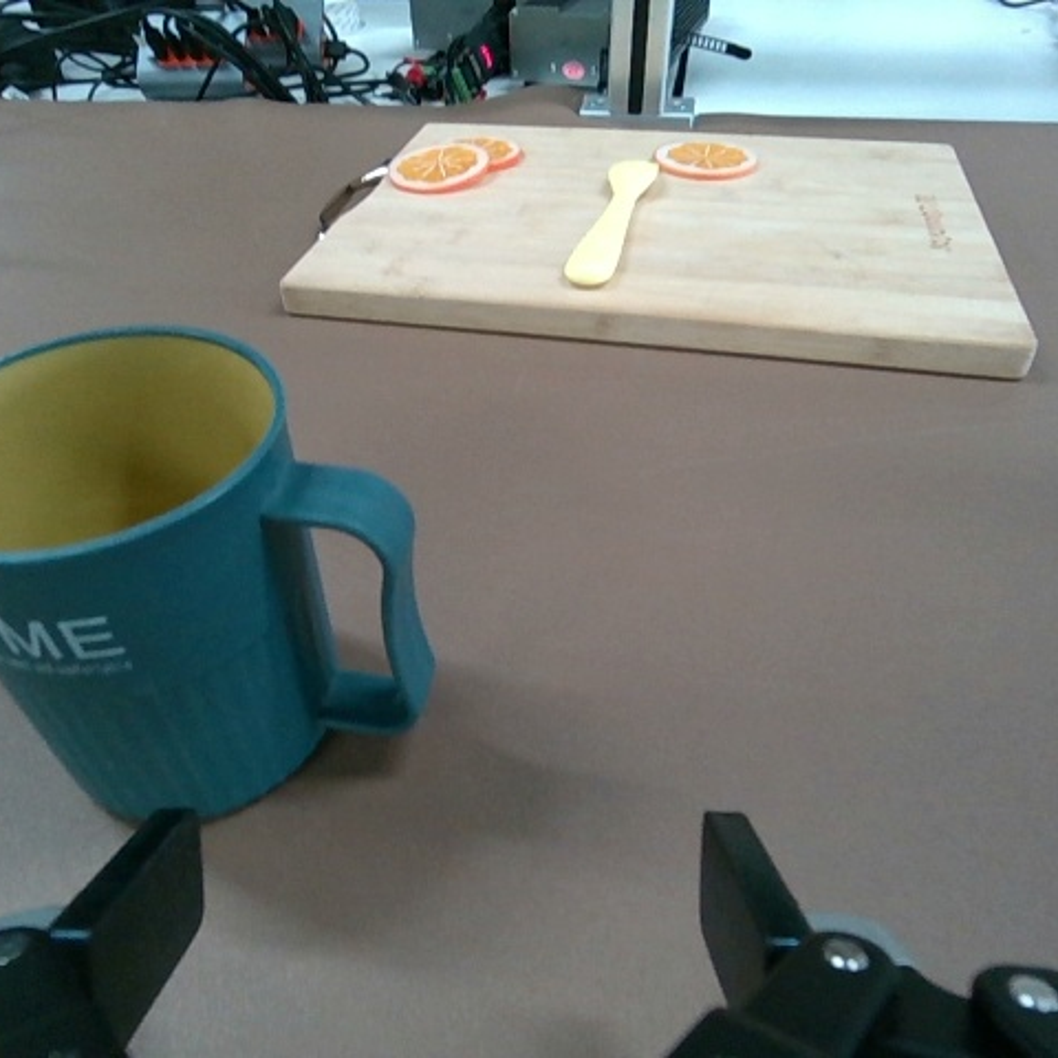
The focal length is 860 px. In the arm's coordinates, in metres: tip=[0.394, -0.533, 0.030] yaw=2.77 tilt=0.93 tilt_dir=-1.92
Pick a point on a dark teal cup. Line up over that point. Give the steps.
Dark teal cup: pixel (104, 501)
Going straight down, the gripper lands at: (465, 947)
Gap right in the picture ≈ -0.096 m
Gap up in the picture ≈ 0.097 m
Picture right, in the arm's axes = (cos(yaw), sin(yaw)) = (cos(2.77), sin(2.77)) = (-0.932, 0.363)
Picture up, in the arm's axes = (-sin(yaw), cos(yaw)) = (-0.363, -0.932)
Move = gap right * picture right + gap up * picture up = -0.096 * (-0.932, 0.363) + 0.097 * (-0.363, -0.932) = (0.054, -0.125) m
Target = tip + move = (0.394, -0.533) + (0.054, -0.125) = (0.448, -0.658) m
Length of the move = sqrt(0.054^2 + (-0.125)^2) = 0.136 m
Lined up already (within 0.02 m)? 0.136 >= 0.02, so no
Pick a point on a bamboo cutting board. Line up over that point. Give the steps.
Bamboo cutting board: pixel (843, 254)
Going straight down, the gripper lands at: (465, 947)
Gap right in the picture ≈ 0.172 m
Gap up in the picture ≈ 0.307 m
Picture right, in the arm's axes = (cos(yaw), sin(yaw)) = (cos(2.77), sin(2.77)) = (-0.932, 0.363)
Picture up, in the arm's axes = (-sin(yaw), cos(yaw)) = (-0.363, -0.932)
Move = gap right * picture right + gap up * picture up = 0.172 * (-0.932, 0.363) + 0.307 * (-0.363, -0.932) = (-0.272, -0.224) m
Target = tip + move = (0.394, -0.533) + (-0.272, -0.224) = (0.122, -0.757) m
Length of the move = sqrt((-0.272)^2 + (-0.224)^2) = 0.352 m
Lined up already (within 0.02 m)? 0.352 >= 0.02, so no
